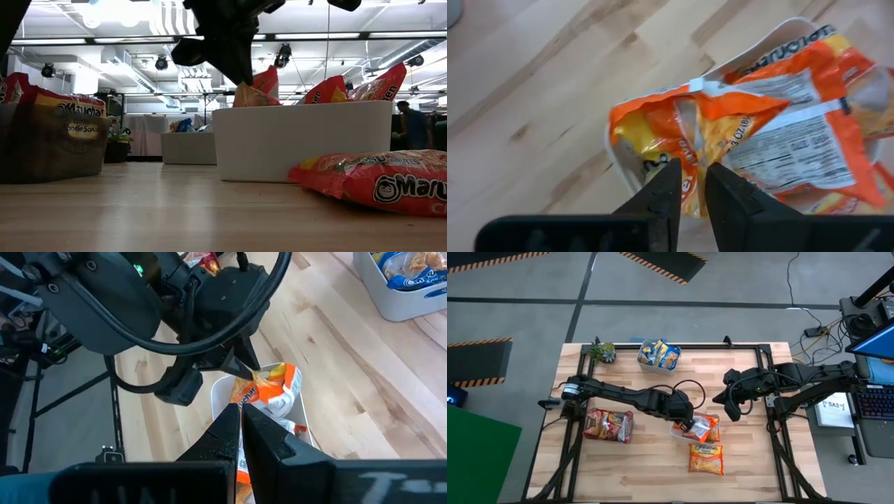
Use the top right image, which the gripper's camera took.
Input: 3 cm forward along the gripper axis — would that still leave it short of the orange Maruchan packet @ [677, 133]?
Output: no
